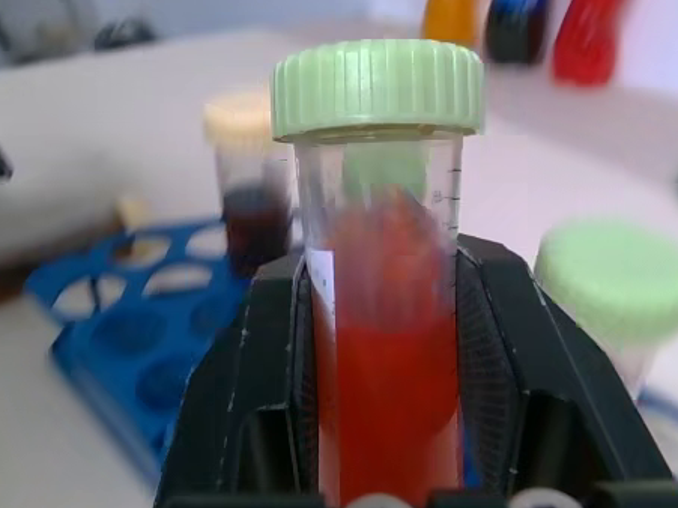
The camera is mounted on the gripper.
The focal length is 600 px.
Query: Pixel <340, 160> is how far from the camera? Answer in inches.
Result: 3in, roughly.
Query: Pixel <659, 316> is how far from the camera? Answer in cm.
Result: It's roughly 12cm from the lens.
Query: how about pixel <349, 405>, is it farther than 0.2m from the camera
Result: Nope
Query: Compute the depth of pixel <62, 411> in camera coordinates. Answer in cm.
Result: The depth is 25cm.
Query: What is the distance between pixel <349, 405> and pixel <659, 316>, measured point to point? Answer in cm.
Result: About 7cm.
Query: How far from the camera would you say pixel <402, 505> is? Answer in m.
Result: It's 0.06m away.
